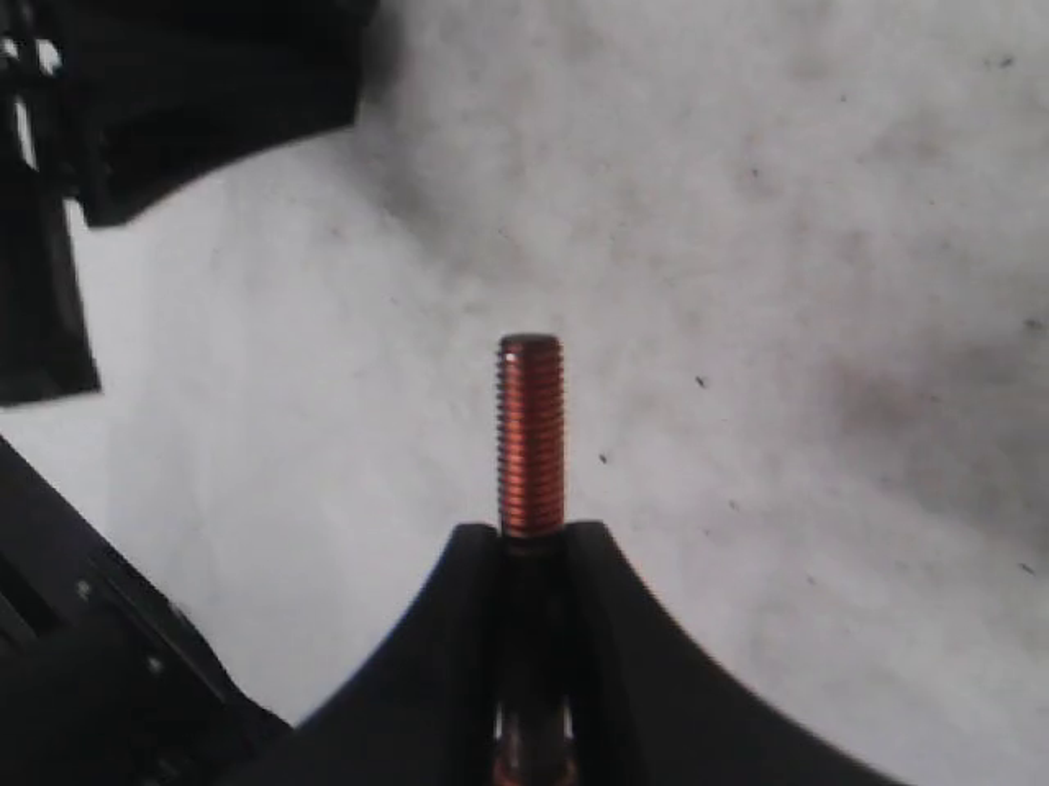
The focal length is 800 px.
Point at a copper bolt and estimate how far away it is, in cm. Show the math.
Pixel: (530, 359)
Edge pixels: (531, 334), (531, 536)
Size in pixels = 536 - 334 = 202 px
Real size ≈ 2.7 cm
Distance from the camera = focal length * real size / size in pixels = 800 * 2.7 / 202 = 10.7 cm
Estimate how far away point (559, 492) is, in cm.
10.9
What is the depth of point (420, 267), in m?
0.232
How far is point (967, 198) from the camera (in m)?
0.142
